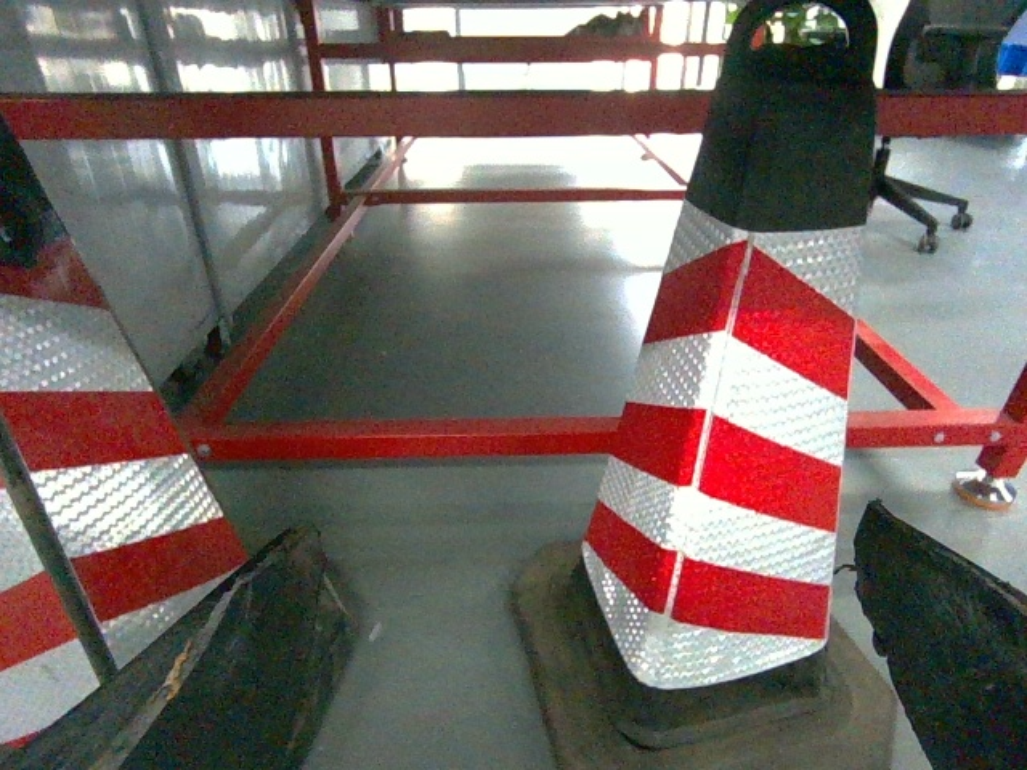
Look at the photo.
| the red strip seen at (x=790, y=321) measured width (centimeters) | 5.5 |
